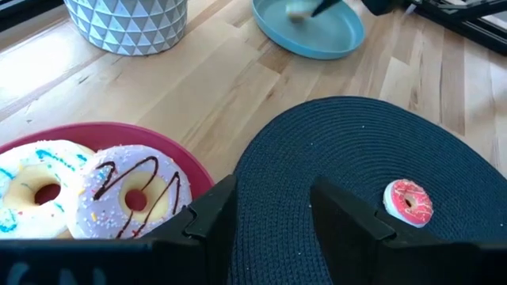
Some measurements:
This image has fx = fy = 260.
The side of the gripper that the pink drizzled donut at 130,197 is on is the left.
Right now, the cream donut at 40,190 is 19 centimeters from the gripper tips.
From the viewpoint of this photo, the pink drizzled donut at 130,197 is 18 centimeters away.
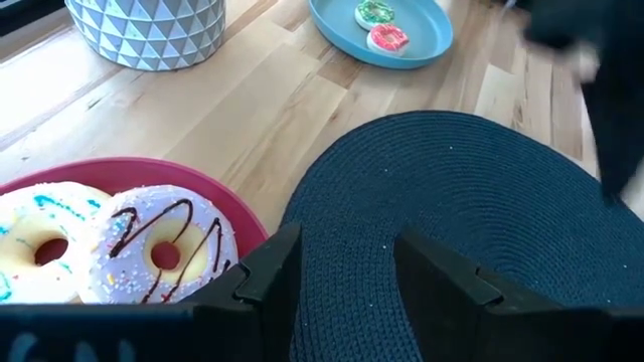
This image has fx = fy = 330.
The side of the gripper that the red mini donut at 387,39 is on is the right.
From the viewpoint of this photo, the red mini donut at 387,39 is 37 centimeters away.
